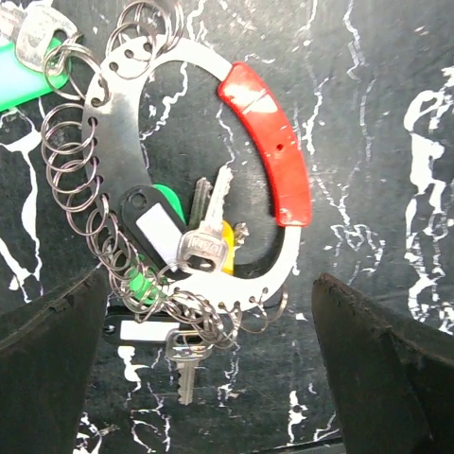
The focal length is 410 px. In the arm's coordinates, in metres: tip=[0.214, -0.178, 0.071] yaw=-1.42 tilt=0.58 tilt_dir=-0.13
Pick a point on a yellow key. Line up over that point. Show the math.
Yellow key: pixel (228, 234)
Where the gripper would land: (193, 242)
Error right in the image ≈ 0.018 m
Error up in the image ≈ -0.001 m
Image right, in the arm's axes = (cos(yaw), sin(yaw)) = (cos(-1.42), sin(-1.42)) = (0.150, -0.989)
Image up, in the arm's axes = (-sin(yaw), cos(yaw)) = (0.989, 0.150)
Move = error right · image right + error up · image up = 0.018 · (0.150, -0.989) + (-0.001) · (0.989, 0.150) = (0.002, -0.018) m
Goal = tip + move = (0.214, -0.178) + (0.002, -0.018) = (0.216, -0.196) m
Length of the move = √(0.002² + (-0.018)²) = 0.018 m
Lined up already (within 0.02 m)? 0.018 < 0.02, so yes
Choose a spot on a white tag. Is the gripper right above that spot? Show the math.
White tag: pixel (149, 331)
Where the gripper would land: (193, 242)
Error right in the image ≈ -0.022 m
Error up in the image ≈ -0.053 m
Image right, in the arm's axes = (cos(yaw), sin(yaw)) = (cos(-1.42), sin(-1.42)) = (0.150, -0.989)
Image up, in the arm's axes = (-sin(yaw), cos(yaw)) = (0.989, 0.150)
Move = error right · image right + error up · image up = -0.022 · (0.150, -0.989) + (-0.053) · (0.989, 0.150) = (-0.056, 0.014) m
Goal = tip + move = (0.214, -0.178) + (-0.056, 0.014) = (0.158, -0.164) m
Length of the move = √((-0.056)² + 0.014²) = 0.058 m
Lined up (within 0.02 m)? 0.058 ≥ 0.02, so no
